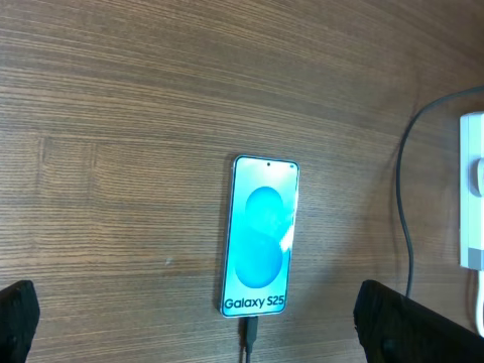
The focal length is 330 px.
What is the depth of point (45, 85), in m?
0.236
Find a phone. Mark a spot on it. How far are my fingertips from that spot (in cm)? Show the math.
Where the fingertips would meet: at (195, 298), depth: about 9.5 cm
Phone: at (264, 176), depth: about 30.0 cm
Ahead = object depth - fingertip depth = 30.0 - 9.5 = 20.5 cm
Right of the fingertips: about 6.1 cm
Down from the fingertips: about -3.9 cm
Straight-line distance = sqrt(ahead^2 + right^2 + down^2) = sqrt(20.5^2 + 6.1^2 + (-3.9)^2) = 21.7 cm
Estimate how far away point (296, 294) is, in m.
0.332
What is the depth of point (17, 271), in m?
0.234
